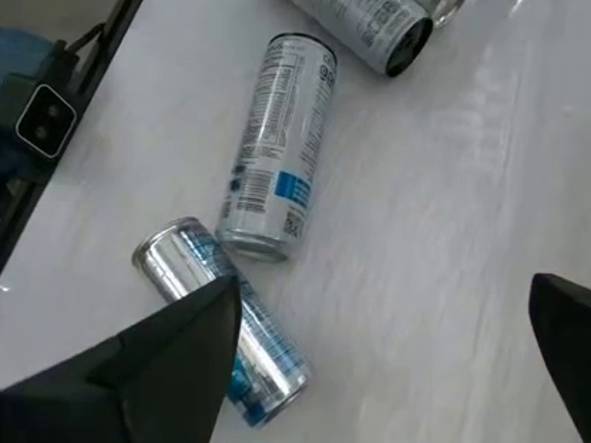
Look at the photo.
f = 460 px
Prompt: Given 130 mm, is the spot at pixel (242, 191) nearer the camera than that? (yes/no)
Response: no

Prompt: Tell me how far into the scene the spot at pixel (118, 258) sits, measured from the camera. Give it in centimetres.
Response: About 35.4 cm from the camera.

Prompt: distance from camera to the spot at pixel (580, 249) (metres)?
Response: Close to 0.328 m.

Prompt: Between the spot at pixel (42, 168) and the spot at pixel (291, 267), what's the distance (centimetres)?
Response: ~20.3 cm

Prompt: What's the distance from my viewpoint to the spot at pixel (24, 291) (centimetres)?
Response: 35.2 cm or so.

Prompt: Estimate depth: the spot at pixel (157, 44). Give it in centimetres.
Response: Close to 40.8 cm.

